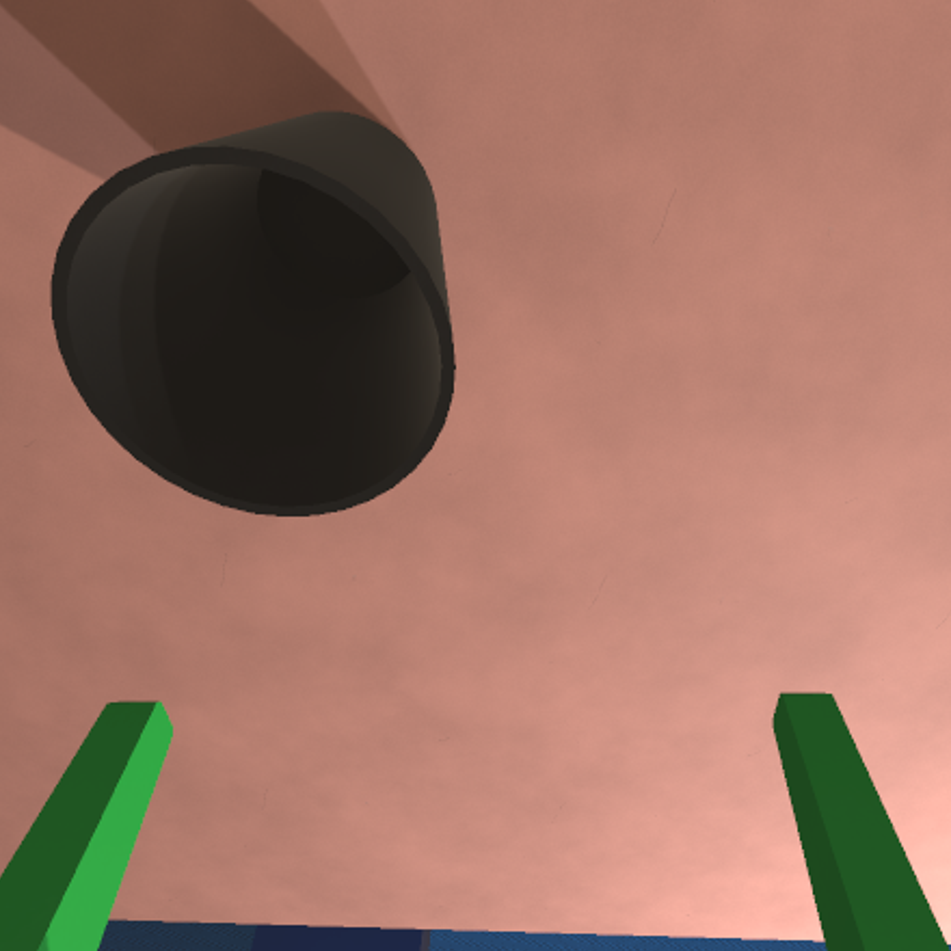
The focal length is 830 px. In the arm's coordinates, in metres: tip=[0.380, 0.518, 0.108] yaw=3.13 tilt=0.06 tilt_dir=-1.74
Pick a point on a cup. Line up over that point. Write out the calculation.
Cup: pixel (264, 314)
Spot straight below the gripper: (499, 260)
Gap right in the picture: about -0.069 m
Gap up in the picture: about -0.005 m
Picture right, in the arm's axes = (cos(yaw), sin(yaw)) = (cos(3.13), sin(3.13)) = (-1.000, 0.012)
Picture up, in the arm's axes = (-sin(yaw), cos(yaw)) = (-0.012, -1.000)
Move = gap right * picture right + gap up * picture up = -0.069 * (-1.000, 0.012) + (-0.005) * (-0.012, -1.000) = (0.069, 0.004) m
Goal = tip + move = (0.380, 0.518) + (0.069, 0.004) = (0.449, 0.522) m
Length of the move = sqrt(0.069^2 + 0.004^2) = 0.069 m
Lined up before moving (within 0.02 m)? 0.069 >= 0.02, so no
